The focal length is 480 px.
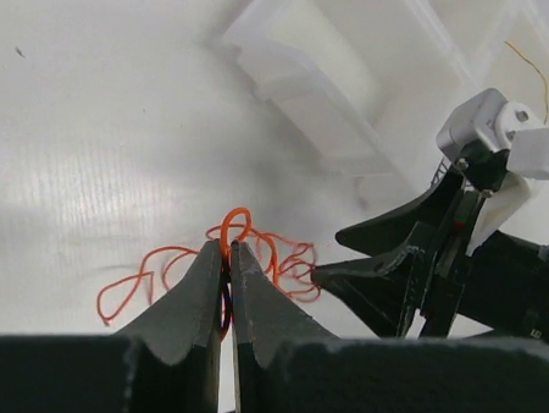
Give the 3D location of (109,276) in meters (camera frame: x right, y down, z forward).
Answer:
(-0.114, 0.049, 0.323)

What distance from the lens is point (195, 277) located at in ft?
0.36

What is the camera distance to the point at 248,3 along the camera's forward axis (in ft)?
1.25

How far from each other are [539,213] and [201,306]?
0.64m

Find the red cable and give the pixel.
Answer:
(269, 243)

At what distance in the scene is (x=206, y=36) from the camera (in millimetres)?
362

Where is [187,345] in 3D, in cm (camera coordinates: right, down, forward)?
(-1.3, 2.1, 7.2)

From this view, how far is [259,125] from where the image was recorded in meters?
0.39

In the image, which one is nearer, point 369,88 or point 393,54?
point 393,54

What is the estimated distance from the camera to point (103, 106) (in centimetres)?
31.8

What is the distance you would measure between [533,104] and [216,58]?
1.225ft

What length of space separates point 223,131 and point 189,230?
0.08 m

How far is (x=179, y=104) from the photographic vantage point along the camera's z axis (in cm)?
35.1

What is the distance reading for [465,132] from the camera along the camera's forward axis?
0.767ft

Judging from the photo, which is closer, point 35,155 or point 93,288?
point 35,155

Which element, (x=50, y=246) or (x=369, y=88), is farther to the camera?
(x=369, y=88)

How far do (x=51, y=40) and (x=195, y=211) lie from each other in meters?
0.15

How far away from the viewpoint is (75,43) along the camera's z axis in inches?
12.04
